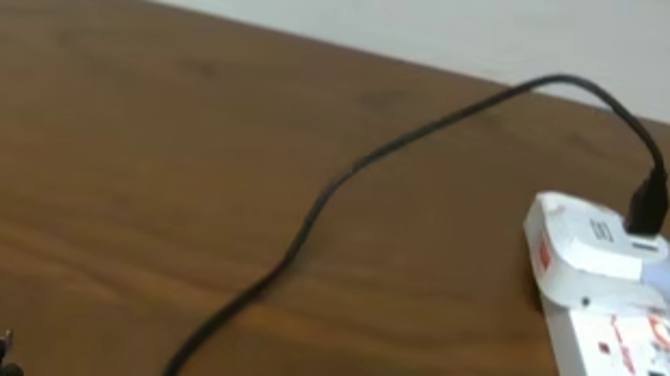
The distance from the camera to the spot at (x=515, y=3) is 23 inches.
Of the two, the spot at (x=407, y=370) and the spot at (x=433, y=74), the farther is the spot at (x=433, y=74).
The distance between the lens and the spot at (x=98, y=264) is 13 inches.
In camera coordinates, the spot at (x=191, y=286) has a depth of 13 inches.
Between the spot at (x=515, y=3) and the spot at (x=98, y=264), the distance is 16 inches.
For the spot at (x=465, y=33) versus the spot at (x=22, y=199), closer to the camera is the spot at (x=22, y=199).
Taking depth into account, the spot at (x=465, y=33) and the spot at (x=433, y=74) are 2 inches apart.
